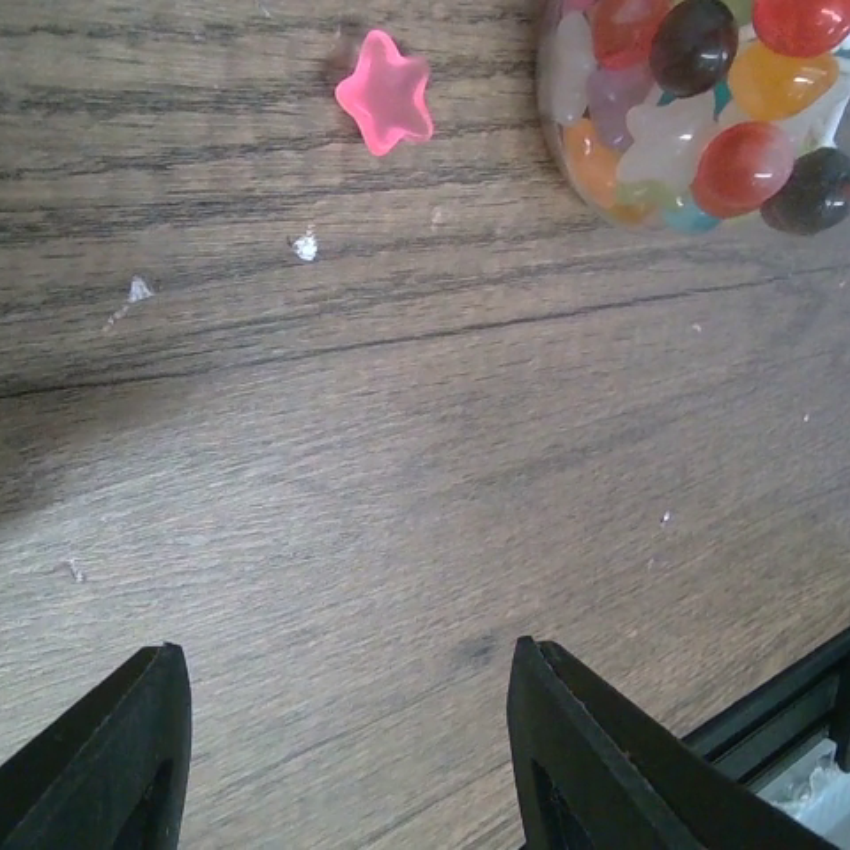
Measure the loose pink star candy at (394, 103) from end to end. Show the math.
Physical size ~ 2.0 cm
Endpoints: (359, 48), (419, 140)
Apparent size = sqrt((419 - 359)**2 + (140 - 48)**2) = 110 px
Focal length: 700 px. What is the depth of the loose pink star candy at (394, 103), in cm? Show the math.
Distance from the camera = focal length * physical size / apparent size = 700 * 2.0 / 110 = 12.7 cm
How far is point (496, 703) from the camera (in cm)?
20.3
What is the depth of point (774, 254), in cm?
21.8
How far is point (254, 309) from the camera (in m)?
0.132
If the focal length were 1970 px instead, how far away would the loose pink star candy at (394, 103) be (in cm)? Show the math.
Distance from the camera = focal length * physical size / apparent size = 1970 * 2.0 / 110 = 35.8 cm
